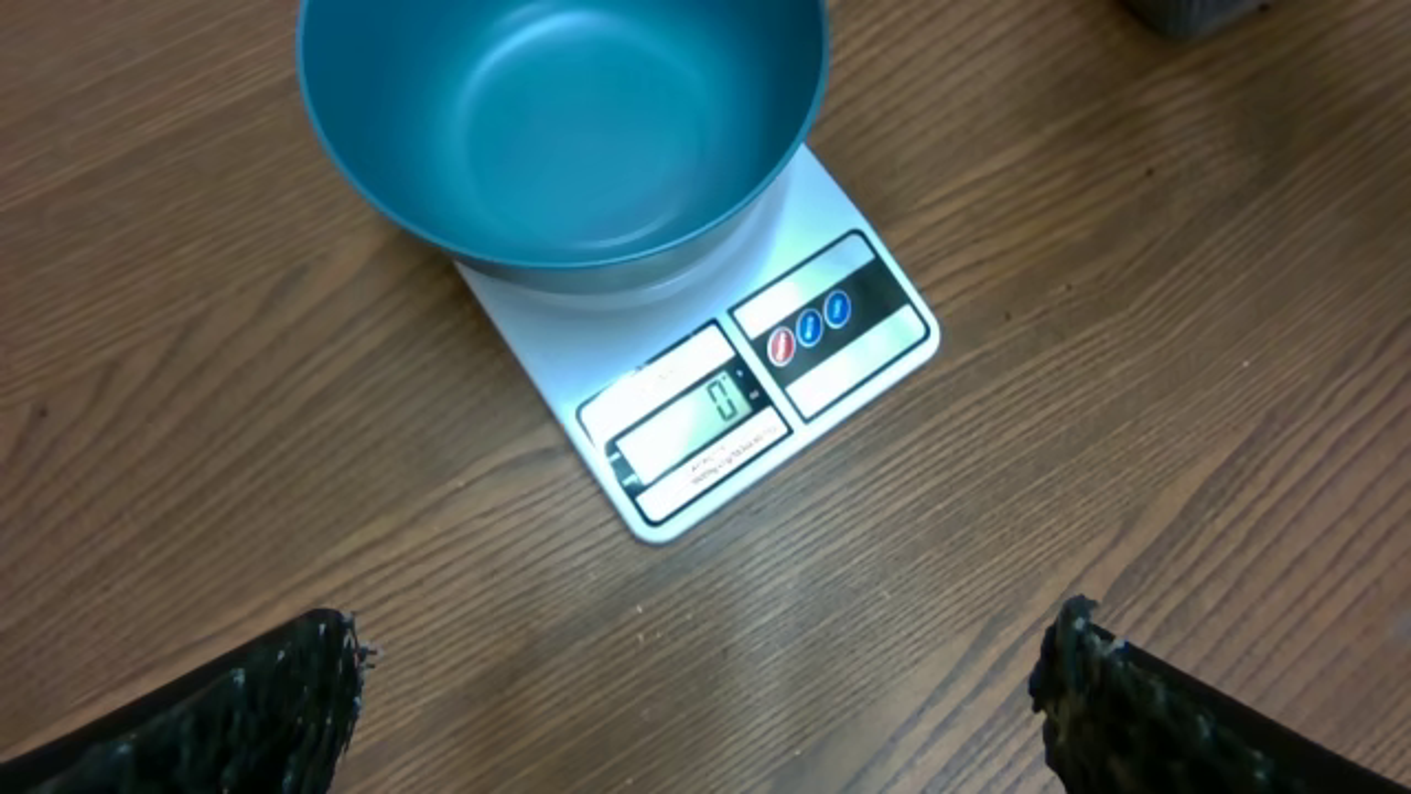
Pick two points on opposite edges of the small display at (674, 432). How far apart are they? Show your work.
Real span ≈ 5.2 cm
Opposite edges: (630, 462), (740, 389)
Span in pixels = sqrt((740 - 630)^2 + (462 - 389)^2) = 132 px
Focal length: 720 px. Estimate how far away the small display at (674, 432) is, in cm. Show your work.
Distance from the camera = focal length * real span / span in pixels = 720 * 5.2 / 132 = 28.4 cm
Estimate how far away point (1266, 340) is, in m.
0.32
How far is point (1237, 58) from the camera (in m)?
0.36
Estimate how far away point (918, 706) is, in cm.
27.6
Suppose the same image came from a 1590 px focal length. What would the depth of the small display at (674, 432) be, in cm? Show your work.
Distance from the camera = focal length * real span / span in pixels = 1590 * 5.2 / 132 = 62.6 cm
